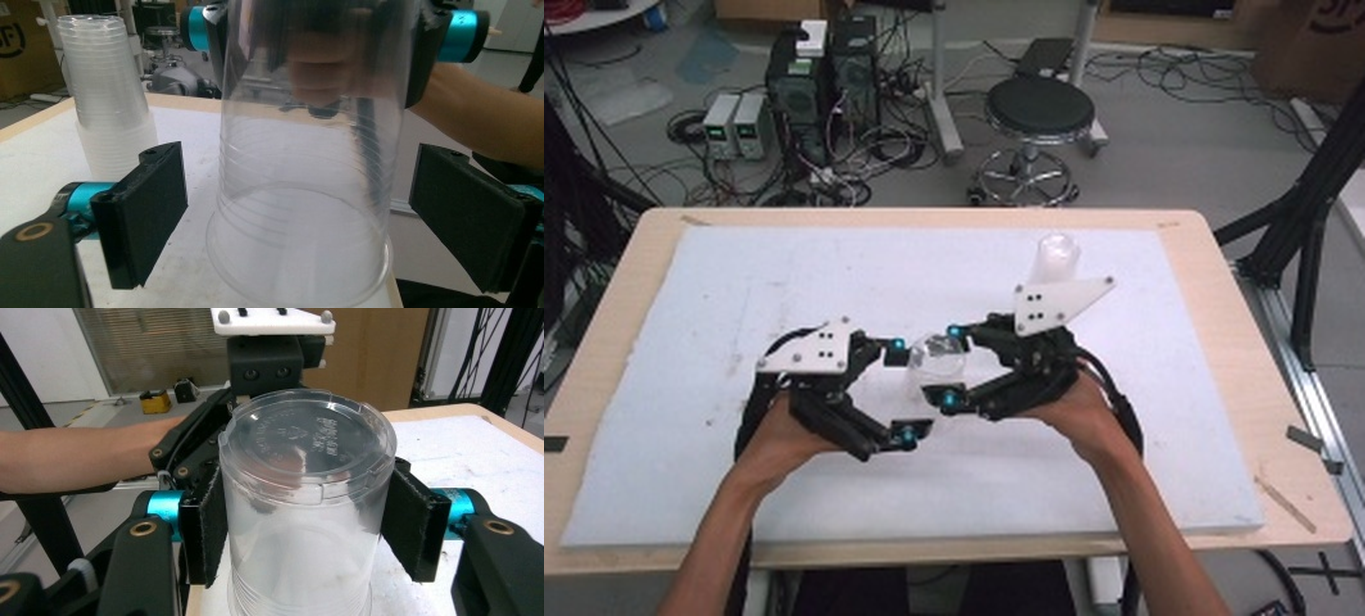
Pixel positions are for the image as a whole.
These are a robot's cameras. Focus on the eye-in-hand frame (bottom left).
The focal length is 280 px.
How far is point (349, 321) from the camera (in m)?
1.641
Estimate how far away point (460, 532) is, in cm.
7.7
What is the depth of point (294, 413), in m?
0.101
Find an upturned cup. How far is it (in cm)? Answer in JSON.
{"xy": [306, 501], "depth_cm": 7.4}
